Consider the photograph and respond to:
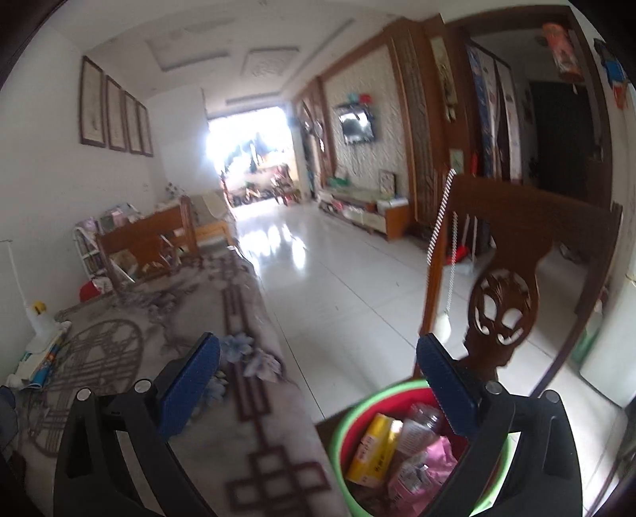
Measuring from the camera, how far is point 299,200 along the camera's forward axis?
16.881 ft

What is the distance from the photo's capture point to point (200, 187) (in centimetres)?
336.2

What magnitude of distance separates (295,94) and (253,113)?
1.01 m

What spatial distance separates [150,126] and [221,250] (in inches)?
128.46

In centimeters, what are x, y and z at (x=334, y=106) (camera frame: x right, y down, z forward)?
(24.3, -257.3, 327.6)

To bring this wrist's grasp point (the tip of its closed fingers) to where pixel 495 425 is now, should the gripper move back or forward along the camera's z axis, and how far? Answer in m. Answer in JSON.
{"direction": "back", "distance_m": 0.085}

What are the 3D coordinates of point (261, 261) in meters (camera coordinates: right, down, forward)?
(-0.625, -0.077, 2.614)

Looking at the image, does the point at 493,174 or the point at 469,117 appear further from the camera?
the point at 493,174

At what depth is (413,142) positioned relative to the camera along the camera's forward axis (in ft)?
6.92

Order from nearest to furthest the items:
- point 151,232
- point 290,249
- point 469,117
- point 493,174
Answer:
point 151,232, point 469,117, point 493,174, point 290,249

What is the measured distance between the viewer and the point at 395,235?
2.58m

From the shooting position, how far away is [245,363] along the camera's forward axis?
1.055 feet

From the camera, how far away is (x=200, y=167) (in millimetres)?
3228

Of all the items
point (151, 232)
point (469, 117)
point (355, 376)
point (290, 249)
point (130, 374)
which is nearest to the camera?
point (130, 374)

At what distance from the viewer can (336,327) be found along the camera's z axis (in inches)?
59.08

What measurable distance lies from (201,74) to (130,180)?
1780 mm

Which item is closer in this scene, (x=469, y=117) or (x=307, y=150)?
(x=469, y=117)

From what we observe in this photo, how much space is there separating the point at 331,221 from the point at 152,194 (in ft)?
8.18

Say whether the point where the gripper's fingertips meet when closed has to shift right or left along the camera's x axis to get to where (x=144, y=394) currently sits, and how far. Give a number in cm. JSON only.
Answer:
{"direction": "left", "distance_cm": 6.0}

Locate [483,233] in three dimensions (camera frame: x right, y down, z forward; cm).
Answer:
(149.7, -31.6, 183.5)

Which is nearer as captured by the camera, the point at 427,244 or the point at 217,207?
the point at 427,244

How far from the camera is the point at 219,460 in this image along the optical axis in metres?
0.18

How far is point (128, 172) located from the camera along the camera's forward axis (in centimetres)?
168.0

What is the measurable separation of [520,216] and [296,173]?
5.13m

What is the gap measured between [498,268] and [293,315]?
143.0 centimetres

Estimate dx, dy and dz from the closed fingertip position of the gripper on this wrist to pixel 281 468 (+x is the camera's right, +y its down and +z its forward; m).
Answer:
(-0.038, 0.160, 0.049)

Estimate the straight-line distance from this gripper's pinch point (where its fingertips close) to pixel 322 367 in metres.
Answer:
1.20
